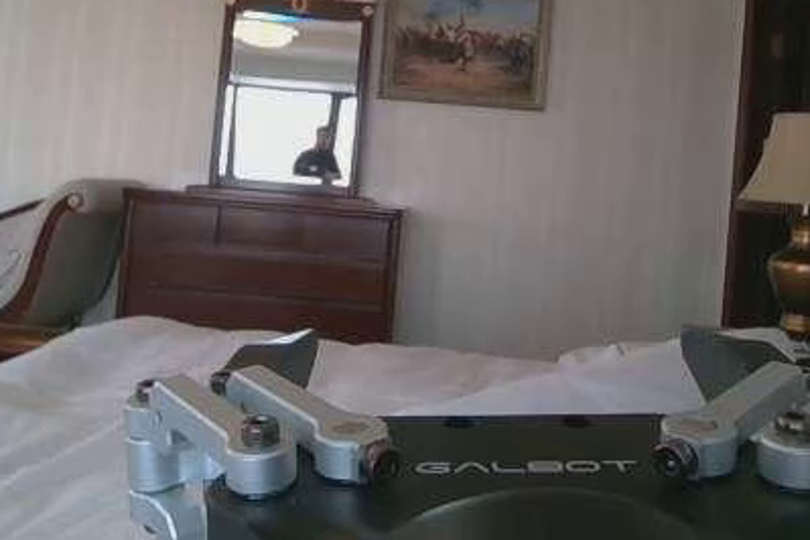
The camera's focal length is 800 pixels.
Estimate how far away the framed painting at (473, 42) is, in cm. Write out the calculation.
Actual size ≈ 76.7 cm
Edge pixels: (384, 35), (548, 48)
Size in pixels = sqrt((548 - 384)^2 + (48 - 35)^2) = 165 px
Depth = focal length * actual size / size in pixels = 800 * 76.7 / 165 = 371.9 cm
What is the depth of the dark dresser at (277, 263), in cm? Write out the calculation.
Actual size ≈ 111.4 cm
Edge pixels: (124, 252), (397, 273)
Size in pixels = sqrt((397 - 124)^2 + (273 - 252)^2) = 274 px
Depth = focal length * actual size / size in pixels = 800 * 111.4 / 274 = 325.3 cm
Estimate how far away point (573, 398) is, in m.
0.803
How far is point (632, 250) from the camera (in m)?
3.739
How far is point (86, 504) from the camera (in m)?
0.867
